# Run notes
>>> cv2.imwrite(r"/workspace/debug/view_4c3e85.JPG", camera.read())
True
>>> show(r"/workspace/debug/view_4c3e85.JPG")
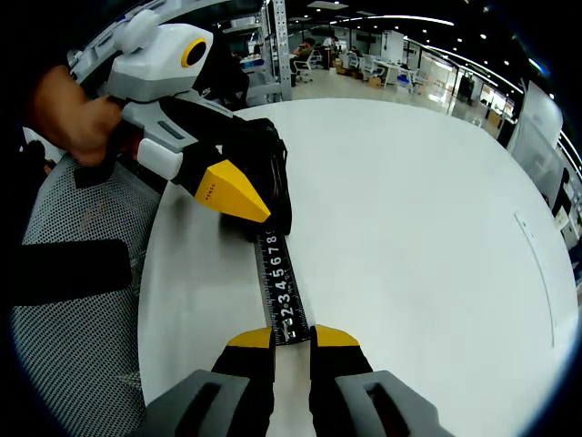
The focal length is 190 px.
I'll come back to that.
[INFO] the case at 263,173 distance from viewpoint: 14.3cm
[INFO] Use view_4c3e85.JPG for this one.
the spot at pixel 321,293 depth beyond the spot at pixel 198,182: 2.1cm
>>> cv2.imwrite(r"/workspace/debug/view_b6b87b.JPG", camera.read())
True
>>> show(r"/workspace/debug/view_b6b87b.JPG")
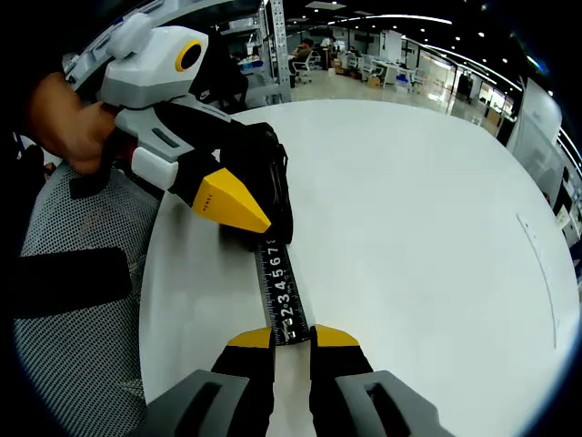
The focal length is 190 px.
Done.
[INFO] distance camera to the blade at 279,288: 12.7cm
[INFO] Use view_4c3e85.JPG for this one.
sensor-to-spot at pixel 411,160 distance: 22.7cm
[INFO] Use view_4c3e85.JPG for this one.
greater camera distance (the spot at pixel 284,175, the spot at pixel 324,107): The spot at pixel 324,107
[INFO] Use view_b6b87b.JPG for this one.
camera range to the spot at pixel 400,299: 12.7cm
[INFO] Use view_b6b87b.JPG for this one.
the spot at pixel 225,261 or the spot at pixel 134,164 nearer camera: The spot at pixel 134,164
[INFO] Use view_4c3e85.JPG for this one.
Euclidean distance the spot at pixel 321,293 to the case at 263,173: 10.2cm
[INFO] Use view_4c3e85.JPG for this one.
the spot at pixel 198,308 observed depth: 13.3cm
